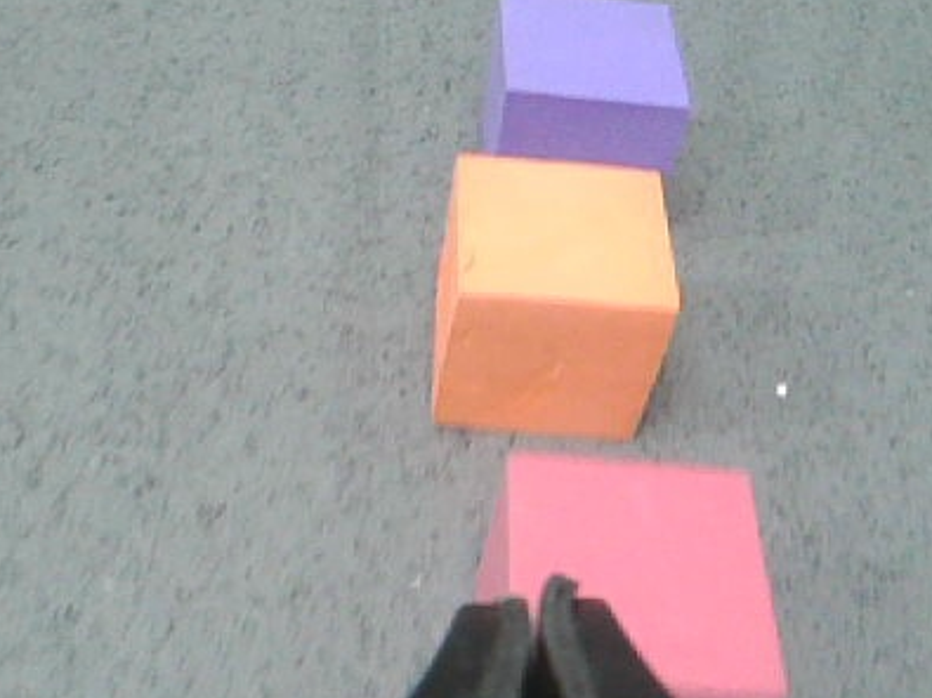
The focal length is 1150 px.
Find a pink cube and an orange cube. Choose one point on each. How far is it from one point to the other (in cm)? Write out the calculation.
Pink cube: pixel (661, 543), depth ~ 26.3 cm
Orange cube: pixel (558, 307), depth ~ 31.2 cm
Difference in the image plane ~ 6.2 cm
Depth difference = 31.2 - 26.3 = 4.9 cm
Distance = sqrt(difference in the image plane**2 + depth difference**2) = sqrt(6.2**2 + 4.9**2) = 7.9 cm
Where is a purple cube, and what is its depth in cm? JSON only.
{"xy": [588, 74], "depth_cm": 38.0}
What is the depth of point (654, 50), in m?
0.393
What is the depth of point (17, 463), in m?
0.324
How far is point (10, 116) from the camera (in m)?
0.417
